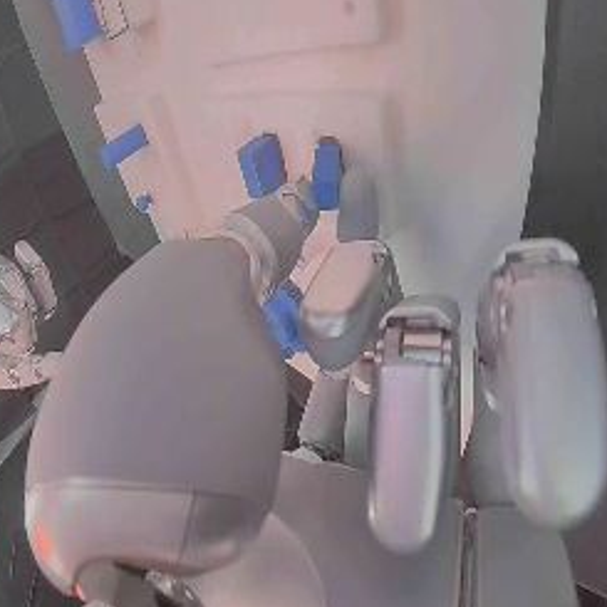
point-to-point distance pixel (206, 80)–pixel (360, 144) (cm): 10
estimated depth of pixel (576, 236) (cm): 9
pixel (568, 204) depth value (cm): 9
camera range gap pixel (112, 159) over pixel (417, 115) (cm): 11
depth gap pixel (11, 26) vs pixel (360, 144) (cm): 49
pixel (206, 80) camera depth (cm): 17
